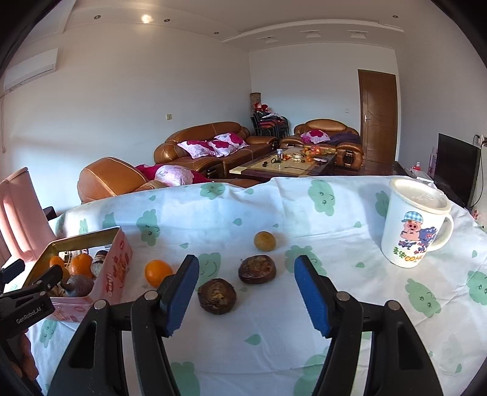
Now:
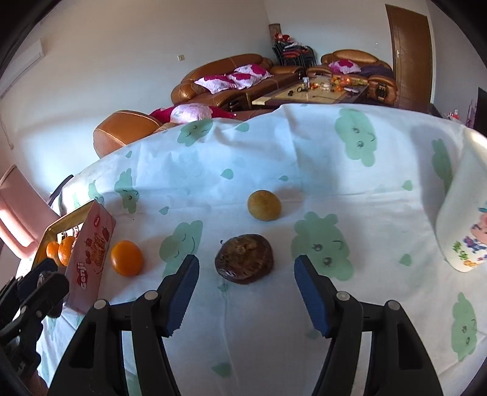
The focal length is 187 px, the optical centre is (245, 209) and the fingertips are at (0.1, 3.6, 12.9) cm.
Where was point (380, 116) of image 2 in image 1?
[338, 182]
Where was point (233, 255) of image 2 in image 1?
[253, 263]
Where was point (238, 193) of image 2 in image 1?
[245, 235]
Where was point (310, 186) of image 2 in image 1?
[293, 230]
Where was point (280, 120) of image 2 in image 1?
[274, 188]
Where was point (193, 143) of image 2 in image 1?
[215, 197]
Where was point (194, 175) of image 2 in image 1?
[213, 221]
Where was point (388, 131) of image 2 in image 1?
[343, 191]
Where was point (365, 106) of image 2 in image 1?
[328, 176]
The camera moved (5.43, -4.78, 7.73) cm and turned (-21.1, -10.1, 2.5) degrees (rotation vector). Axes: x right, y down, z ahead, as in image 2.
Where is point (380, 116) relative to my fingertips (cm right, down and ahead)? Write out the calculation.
Match in image 1: (338, 182)
Lens distortion: too large to triangulate
Depth by eye ≈ 14.3 cm
Right of the camera ≈ 14.5 cm
Down from the camera ≈ -10.0 cm
From the fingertips = (right, down, depth) - fingertips = (14.5, -10.0, 14.3) - (0.1, 3.6, 12.9) = (14.4, -13.6, 1.4) cm
If I closed now, would that point be between the fingertips? no
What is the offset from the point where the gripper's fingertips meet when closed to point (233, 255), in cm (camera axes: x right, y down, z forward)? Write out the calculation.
Match in image 1: (253, 263)
Lens distortion: small
With the camera's turn undone = (253, 263) rotated by (21.1, 10.1, -2.5) degrees = (287, 192)
Shift in y = 192 - 255 = -63 px
Pixels from centre = 192 - 209 = -17 px
Depth = (focal length · move down - pixels from centre · move ahead) / shift = (187 · (-4.78) - (-17) · 7.73) / (-63) = (-893.86 - (-131.41)) / (-63) = -762.45 / (-63) = 12.1 cm
Right of the camera = (x - centre x) · depth / focal length = (233 - 245) · 12.1 / 187 = -0.8 cm
Down from the camera = (y - centre y) · depth / focal length = (255 - 209) · 12.1 / 187 = 3.0 cm
From the fingertips = (right, down, depth) - fingertips = (-0.8, 3.0, 12.1) - (0.1, 3.6, 12.9) = (-0.9, -0.6, -0.8) cm
If I closed now, would that point be between the fingertips? yes
